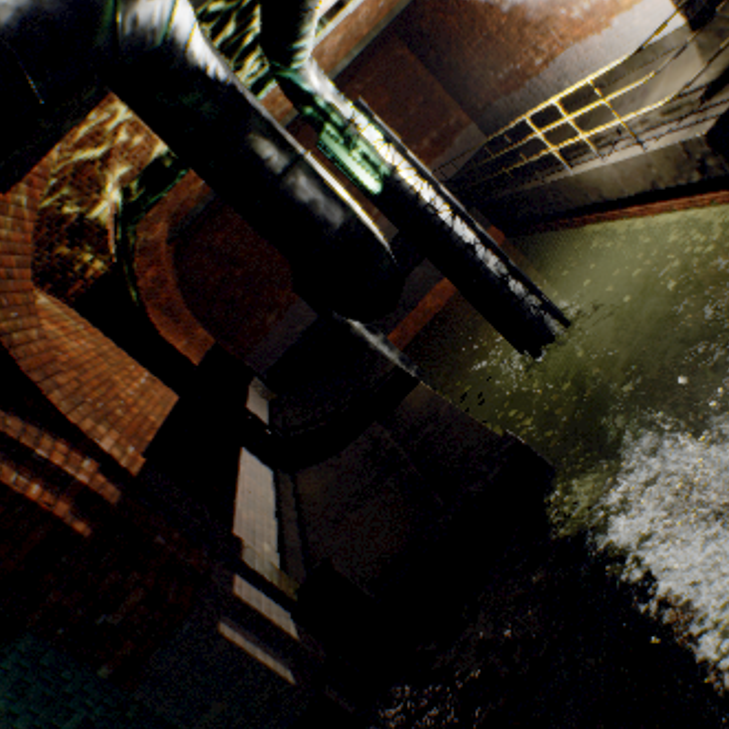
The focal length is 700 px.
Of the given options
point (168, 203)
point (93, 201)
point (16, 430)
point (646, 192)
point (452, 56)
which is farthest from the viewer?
point (452, 56)

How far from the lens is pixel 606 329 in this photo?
17304mm

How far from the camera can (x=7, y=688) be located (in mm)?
5470

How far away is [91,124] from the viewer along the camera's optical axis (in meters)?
7.41

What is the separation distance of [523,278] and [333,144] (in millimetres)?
3330

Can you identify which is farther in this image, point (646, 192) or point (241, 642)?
point (646, 192)

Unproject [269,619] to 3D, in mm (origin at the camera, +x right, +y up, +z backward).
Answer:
(-642, -1856, -5261)

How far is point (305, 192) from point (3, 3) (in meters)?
2.24

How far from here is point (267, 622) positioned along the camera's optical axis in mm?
5264

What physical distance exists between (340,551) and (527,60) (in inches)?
488

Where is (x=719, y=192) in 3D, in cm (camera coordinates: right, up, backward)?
(495, 239, -918)

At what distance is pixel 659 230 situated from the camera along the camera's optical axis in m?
11.4

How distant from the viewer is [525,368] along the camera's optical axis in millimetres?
18956

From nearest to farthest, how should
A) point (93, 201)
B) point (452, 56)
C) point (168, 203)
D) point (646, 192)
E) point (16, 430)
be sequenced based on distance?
point (16, 430)
point (93, 201)
point (646, 192)
point (168, 203)
point (452, 56)

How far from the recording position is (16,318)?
212 inches

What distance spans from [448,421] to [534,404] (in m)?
10.8

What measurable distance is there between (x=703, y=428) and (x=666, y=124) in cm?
572

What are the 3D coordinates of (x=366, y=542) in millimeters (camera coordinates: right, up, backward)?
(70, -1724, -6860)

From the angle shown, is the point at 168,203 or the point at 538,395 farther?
the point at 538,395

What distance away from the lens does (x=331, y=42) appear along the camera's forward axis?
1375cm

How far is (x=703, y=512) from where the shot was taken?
10941 mm

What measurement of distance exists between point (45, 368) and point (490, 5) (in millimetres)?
12846
